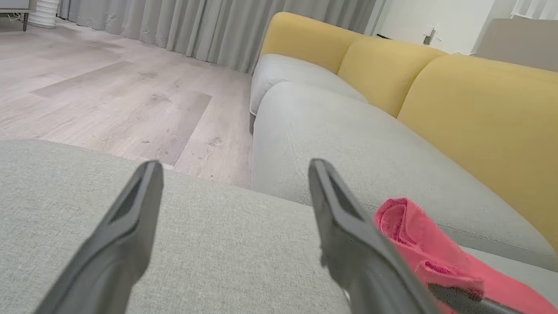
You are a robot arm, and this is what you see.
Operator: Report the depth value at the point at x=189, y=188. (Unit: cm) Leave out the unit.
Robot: 42.5
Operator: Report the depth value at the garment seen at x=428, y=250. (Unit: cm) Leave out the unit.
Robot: 28.9
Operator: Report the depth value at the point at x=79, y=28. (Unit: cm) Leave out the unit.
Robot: 319.4
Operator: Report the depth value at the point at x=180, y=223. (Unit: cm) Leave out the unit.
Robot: 34.1
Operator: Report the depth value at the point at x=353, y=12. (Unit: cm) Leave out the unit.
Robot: 354.9
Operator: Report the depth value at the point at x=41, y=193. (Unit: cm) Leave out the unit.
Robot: 31.9
